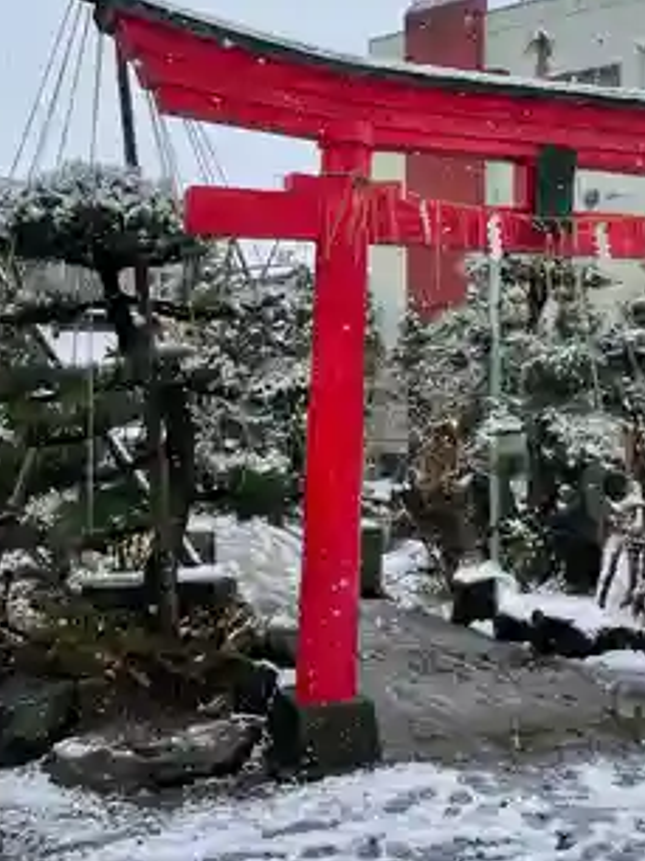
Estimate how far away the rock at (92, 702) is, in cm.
667.2
